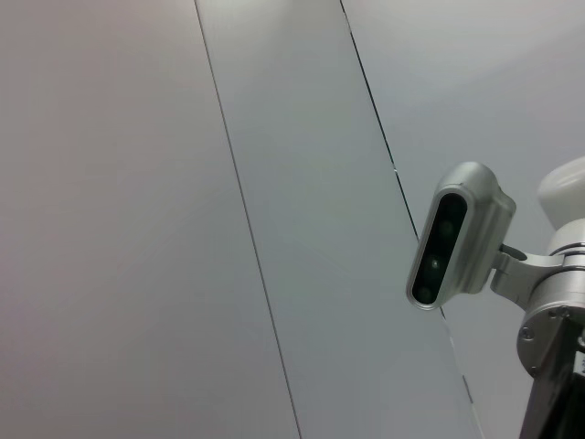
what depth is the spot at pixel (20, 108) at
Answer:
505 millimeters
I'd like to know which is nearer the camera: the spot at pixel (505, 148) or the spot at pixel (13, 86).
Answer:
The spot at pixel (13, 86)
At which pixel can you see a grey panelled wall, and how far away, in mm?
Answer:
(275, 183), 696 millimeters
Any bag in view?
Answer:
No
